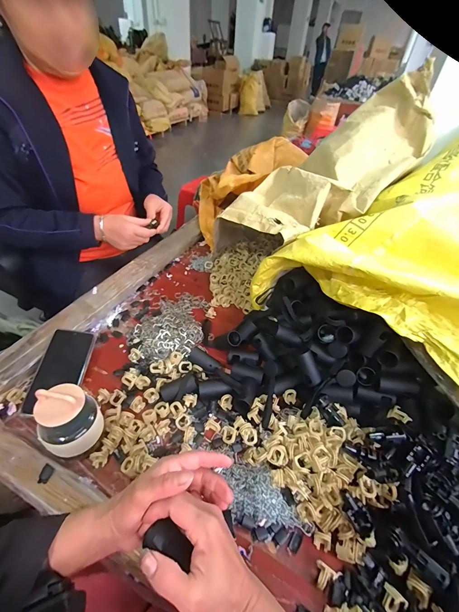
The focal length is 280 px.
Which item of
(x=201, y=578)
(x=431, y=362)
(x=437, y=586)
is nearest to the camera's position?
(x=201, y=578)

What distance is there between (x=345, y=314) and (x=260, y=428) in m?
0.239

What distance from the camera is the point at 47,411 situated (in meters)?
0.366

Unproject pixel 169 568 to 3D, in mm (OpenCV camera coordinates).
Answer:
(-47, 208, 222)

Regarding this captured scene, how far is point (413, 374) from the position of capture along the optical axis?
461 millimetres

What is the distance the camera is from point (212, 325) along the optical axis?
0.650m

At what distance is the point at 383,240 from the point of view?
1.677 ft

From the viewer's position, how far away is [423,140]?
67.9 cm

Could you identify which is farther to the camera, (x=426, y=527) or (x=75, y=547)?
(x=426, y=527)

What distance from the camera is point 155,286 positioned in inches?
28.68

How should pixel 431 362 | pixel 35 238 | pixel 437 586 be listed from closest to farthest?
1. pixel 437 586
2. pixel 431 362
3. pixel 35 238

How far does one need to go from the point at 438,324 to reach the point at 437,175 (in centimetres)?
40.8

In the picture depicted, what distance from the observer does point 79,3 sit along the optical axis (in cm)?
49.3

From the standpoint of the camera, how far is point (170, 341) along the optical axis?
57.6cm

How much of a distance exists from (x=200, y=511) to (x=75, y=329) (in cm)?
44.5

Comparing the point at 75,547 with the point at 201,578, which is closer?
the point at 201,578

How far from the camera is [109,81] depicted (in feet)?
2.149

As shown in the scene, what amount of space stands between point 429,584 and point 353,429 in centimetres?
17.8

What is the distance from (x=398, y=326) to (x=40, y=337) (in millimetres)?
630

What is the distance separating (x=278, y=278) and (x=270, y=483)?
1.243ft

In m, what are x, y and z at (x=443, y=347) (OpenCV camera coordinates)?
(0.305, 0.059, 0.399)

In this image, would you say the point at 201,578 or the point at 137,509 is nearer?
the point at 201,578

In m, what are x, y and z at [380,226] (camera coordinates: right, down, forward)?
(0.274, -0.144, 0.508)
